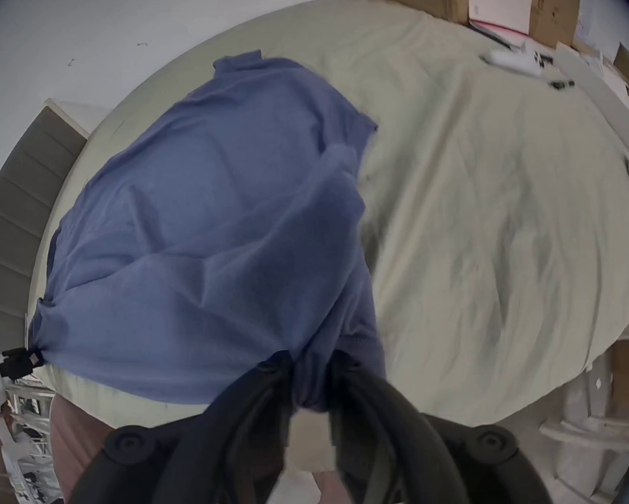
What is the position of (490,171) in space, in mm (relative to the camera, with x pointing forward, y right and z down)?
(131, 130, -60)

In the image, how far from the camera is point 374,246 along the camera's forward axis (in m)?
0.133

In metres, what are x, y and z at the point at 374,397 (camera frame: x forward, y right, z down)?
(0.061, 0.019, 0.045)

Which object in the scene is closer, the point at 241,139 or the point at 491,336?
the point at 491,336

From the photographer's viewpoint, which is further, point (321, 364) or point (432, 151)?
point (432, 151)

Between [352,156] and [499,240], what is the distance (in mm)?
119

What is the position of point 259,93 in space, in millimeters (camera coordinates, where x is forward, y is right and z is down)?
(219, -62, -182)

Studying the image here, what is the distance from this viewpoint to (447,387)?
0.096m

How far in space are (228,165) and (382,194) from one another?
141 mm

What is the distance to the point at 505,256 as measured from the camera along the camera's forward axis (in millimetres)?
110

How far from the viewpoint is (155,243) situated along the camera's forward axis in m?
0.191

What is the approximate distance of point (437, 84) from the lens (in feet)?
0.577

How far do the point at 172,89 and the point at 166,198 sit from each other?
1.310ft

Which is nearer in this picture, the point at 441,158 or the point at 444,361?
the point at 444,361

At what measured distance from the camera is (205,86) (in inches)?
10.13

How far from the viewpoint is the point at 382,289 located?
123 mm

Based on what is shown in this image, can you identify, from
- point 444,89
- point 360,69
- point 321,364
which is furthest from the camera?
point 360,69

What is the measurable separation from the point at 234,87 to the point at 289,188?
7.32 inches

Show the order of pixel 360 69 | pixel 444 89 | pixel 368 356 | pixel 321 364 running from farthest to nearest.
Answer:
pixel 360 69 → pixel 444 89 → pixel 368 356 → pixel 321 364

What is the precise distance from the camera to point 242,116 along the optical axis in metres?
0.215

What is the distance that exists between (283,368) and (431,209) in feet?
0.404

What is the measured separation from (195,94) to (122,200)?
7.20 inches

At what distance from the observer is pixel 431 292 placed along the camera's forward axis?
0.116 meters
